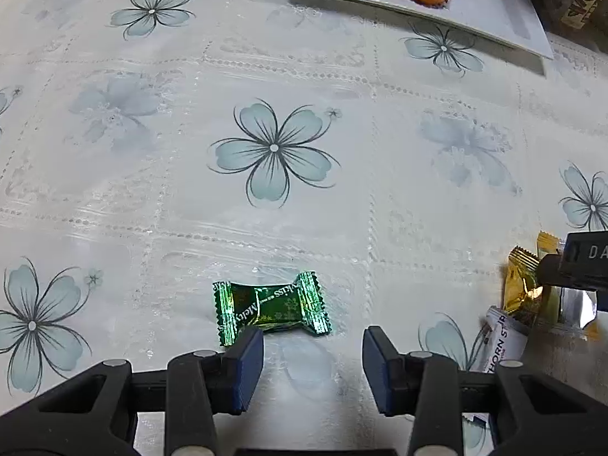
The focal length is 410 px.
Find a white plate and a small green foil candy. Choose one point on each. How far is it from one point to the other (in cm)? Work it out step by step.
White plate: pixel (506, 17), depth ≈ 35.1 cm
Small green foil candy: pixel (291, 304), depth ≈ 20.8 cm
Offset across the image ≈ 33.7 cm
Depth offset = 35.1 − 20.8 = 14.3 cm
Total distance = √(offset across the image² + depth offset²) = √(33.7² + 14.3²) = 36.6 cm
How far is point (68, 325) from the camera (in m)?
0.20
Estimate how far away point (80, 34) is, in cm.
27.9
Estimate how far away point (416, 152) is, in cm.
27.1
